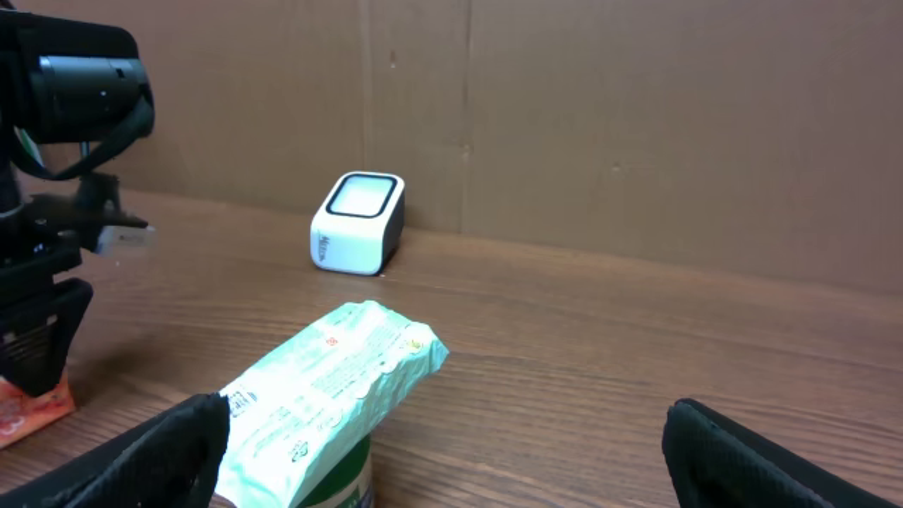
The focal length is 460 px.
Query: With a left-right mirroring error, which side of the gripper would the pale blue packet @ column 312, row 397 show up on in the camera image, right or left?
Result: right
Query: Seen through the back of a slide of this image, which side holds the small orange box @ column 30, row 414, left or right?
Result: right
